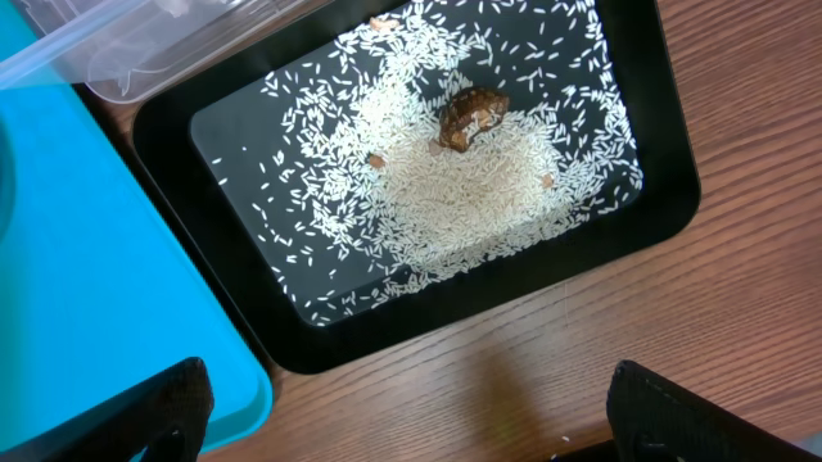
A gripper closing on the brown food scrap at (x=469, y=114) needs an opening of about 2.5 cm.
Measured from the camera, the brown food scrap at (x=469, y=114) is 23.1 cm away.
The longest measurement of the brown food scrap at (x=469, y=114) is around 4.2 cm.
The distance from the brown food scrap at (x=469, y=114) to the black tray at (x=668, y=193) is 13.2 cm.
